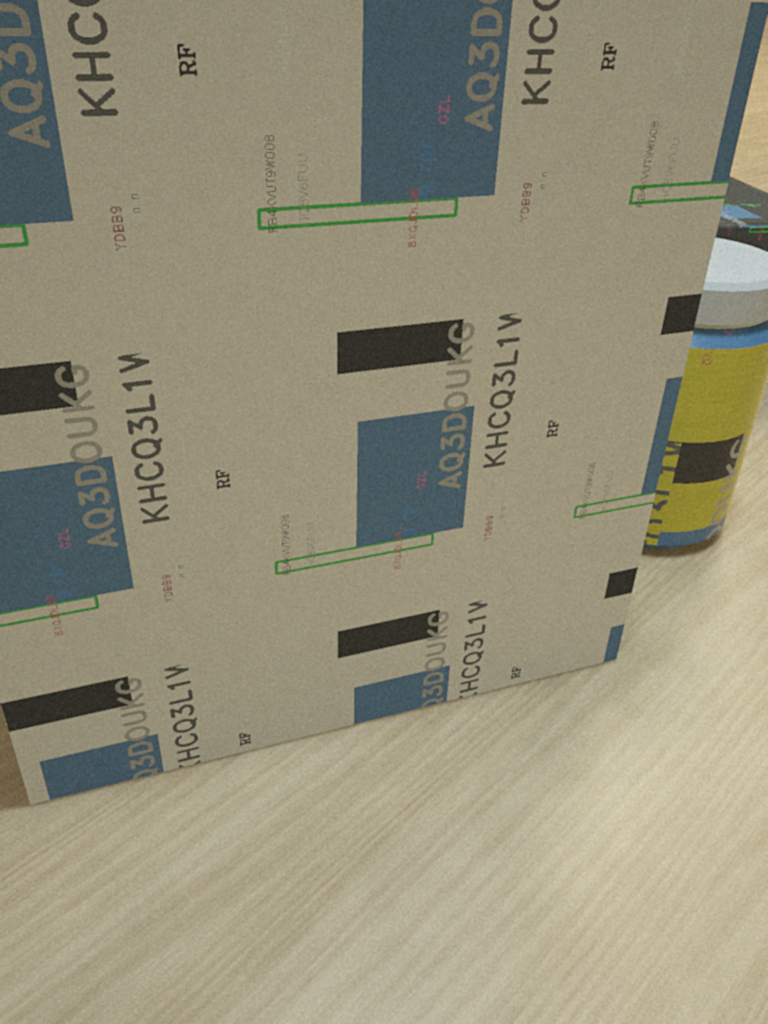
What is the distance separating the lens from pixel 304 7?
5.86 inches

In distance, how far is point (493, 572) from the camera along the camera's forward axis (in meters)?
0.236

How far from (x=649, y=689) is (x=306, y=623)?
0.112m

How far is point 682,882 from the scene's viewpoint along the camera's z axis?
0.211 metres

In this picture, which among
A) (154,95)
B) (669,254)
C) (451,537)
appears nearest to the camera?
(154,95)

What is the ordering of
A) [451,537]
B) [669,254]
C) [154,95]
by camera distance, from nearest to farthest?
[154,95] < [669,254] < [451,537]

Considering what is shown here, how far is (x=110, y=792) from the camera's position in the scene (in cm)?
22.8

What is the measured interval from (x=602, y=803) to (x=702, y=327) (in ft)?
0.495

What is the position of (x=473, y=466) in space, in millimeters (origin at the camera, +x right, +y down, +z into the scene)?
(22, -11, 214)

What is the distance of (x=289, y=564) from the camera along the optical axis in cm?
21.1

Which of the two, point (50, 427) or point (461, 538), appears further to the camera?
point (461, 538)

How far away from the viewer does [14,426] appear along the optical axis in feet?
0.557

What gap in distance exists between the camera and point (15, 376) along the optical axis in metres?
0.165

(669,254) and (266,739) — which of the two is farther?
(266,739)

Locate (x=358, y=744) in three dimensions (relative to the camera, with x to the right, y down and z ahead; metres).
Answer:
(-0.007, 0.065, 0.244)

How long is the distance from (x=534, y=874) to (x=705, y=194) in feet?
0.538

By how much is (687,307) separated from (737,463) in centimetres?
11.8

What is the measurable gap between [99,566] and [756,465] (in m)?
0.298

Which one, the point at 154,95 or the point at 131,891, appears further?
the point at 131,891

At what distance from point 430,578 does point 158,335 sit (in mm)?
97

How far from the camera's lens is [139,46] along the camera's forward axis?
144 millimetres

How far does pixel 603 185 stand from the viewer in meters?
0.186

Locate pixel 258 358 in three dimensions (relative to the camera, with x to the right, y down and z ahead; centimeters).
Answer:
(-2.6, -3.2, 18.0)
